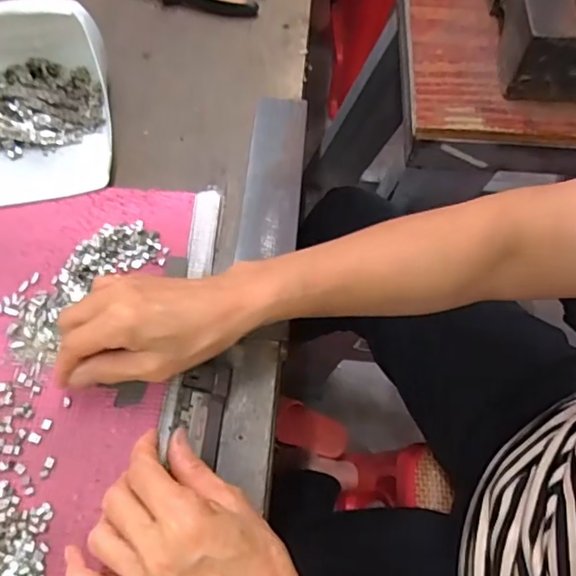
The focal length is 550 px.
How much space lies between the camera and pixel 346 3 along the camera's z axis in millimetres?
1295

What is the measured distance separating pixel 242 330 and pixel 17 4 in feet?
1.182

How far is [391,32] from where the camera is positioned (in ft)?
2.539

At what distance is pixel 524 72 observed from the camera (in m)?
0.556

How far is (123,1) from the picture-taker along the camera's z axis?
0.591 meters

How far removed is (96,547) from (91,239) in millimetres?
231

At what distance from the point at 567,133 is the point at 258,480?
46.0 cm

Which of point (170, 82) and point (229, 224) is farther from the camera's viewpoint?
point (170, 82)

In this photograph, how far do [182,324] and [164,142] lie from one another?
9.52 inches

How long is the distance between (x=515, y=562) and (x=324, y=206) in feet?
1.337

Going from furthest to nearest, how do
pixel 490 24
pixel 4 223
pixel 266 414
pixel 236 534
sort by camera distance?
pixel 490 24, pixel 4 223, pixel 266 414, pixel 236 534

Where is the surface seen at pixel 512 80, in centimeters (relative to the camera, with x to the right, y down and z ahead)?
(22.9, -21.2, 56.8)

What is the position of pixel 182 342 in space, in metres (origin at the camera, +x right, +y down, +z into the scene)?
(-0.066, 0.034, 0.342)

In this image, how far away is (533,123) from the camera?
0.570 m

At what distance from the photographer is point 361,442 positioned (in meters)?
1.065

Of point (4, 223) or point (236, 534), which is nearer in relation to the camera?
point (236, 534)

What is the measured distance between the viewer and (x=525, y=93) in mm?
578

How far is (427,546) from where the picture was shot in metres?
0.576

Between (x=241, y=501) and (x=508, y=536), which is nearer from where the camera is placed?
(x=241, y=501)

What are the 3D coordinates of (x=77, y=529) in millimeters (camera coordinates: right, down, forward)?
(-134, 153, 350)

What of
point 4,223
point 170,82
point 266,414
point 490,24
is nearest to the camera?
point 266,414

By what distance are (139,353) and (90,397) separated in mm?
73

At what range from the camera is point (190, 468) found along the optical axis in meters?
0.338
